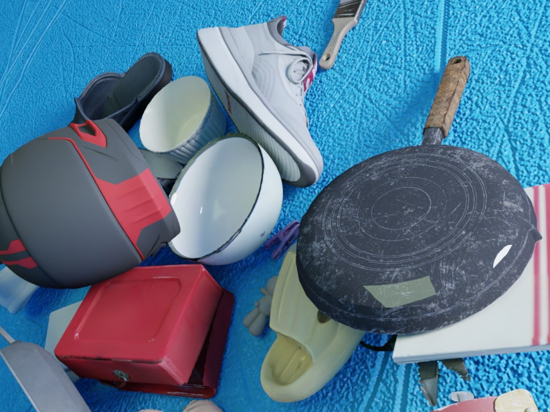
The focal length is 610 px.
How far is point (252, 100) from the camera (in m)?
0.688
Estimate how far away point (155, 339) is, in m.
0.615
